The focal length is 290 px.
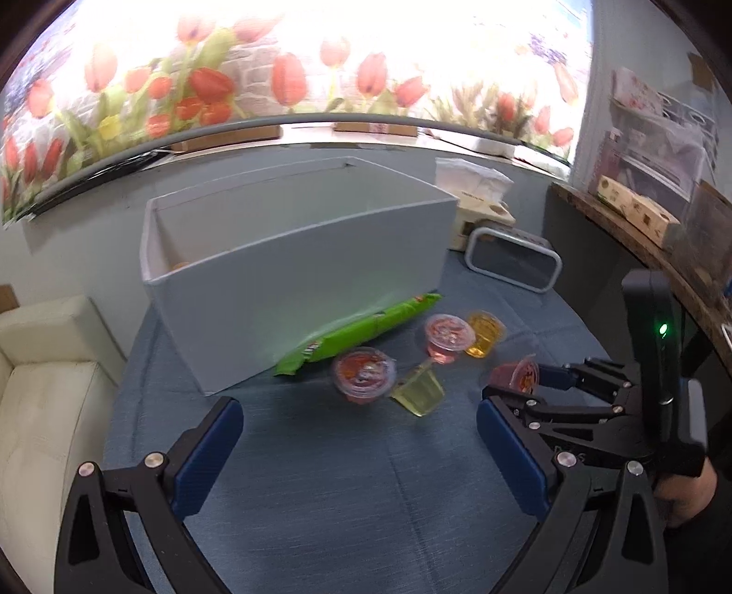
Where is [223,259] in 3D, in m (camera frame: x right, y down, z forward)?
(-0.085, -0.024, 0.155)

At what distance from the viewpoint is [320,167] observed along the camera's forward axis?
0.371 m

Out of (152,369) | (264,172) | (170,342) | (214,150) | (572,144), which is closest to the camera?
(152,369)

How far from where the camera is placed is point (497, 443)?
0.086 meters

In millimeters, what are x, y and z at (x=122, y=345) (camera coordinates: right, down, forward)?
(-705, 126, 594)

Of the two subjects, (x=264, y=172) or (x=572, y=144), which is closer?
(x=264, y=172)

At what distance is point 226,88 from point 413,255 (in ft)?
1.345

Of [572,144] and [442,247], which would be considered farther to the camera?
[572,144]

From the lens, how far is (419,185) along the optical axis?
1.012 feet

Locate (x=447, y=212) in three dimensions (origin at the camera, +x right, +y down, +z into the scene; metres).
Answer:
(0.082, -0.086, 0.271)

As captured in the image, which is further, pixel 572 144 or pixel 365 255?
pixel 572 144

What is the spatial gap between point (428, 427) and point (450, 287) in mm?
197

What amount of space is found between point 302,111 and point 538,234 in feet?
2.260

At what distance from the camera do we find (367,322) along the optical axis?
0.667 ft

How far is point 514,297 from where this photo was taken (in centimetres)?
34.9

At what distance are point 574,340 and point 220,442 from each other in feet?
1.251

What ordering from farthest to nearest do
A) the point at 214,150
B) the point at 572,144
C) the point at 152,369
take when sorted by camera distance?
1. the point at 572,144
2. the point at 214,150
3. the point at 152,369

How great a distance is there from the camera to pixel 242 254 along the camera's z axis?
0.532 ft

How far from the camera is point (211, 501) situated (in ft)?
0.448

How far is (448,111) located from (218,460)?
62.6cm

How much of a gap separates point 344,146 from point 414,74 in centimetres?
20.0

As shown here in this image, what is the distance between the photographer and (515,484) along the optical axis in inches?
2.68

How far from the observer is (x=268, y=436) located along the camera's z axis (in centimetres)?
18.5
